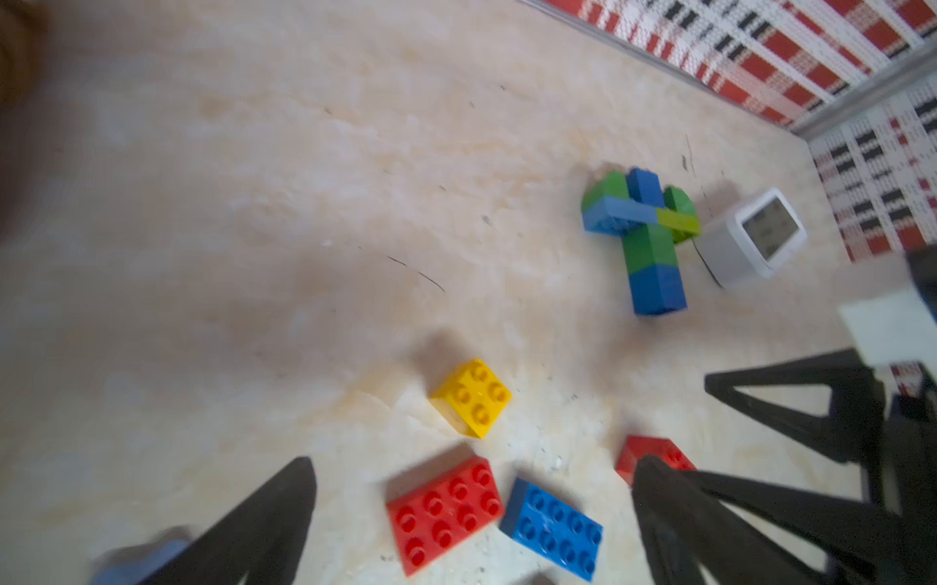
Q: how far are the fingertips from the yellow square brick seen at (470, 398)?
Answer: 9.4 cm.
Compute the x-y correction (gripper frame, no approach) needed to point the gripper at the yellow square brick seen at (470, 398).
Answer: Left 0.1 cm, down 5.0 cm.
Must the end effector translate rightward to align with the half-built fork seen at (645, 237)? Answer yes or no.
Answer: Yes.
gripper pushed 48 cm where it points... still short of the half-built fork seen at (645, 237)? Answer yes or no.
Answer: No.
